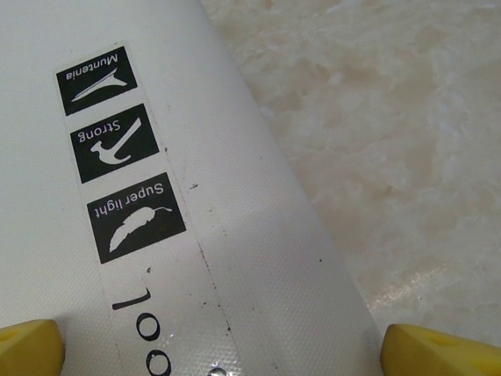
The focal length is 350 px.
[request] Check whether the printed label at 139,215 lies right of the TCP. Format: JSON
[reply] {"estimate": false}
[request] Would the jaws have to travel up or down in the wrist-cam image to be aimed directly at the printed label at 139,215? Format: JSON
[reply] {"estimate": "up"}
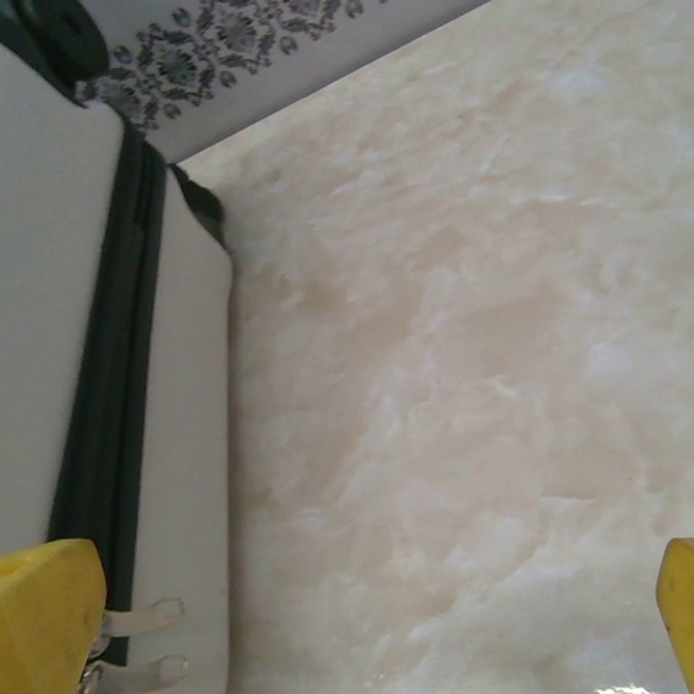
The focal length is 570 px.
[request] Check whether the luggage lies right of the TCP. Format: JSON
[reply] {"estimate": false}
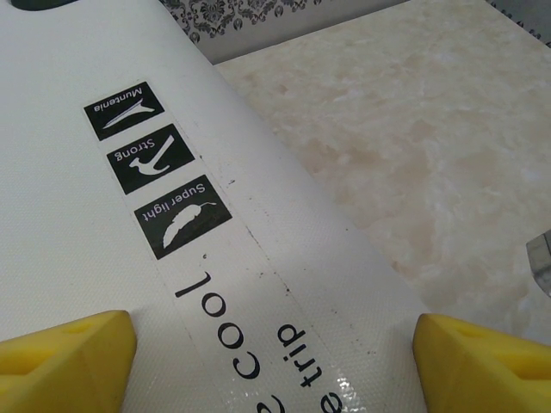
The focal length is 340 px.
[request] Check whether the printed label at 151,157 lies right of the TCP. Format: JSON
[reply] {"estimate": false}
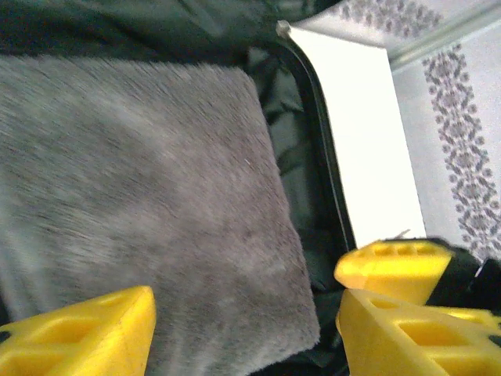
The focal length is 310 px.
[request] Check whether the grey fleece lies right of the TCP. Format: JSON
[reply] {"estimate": false}
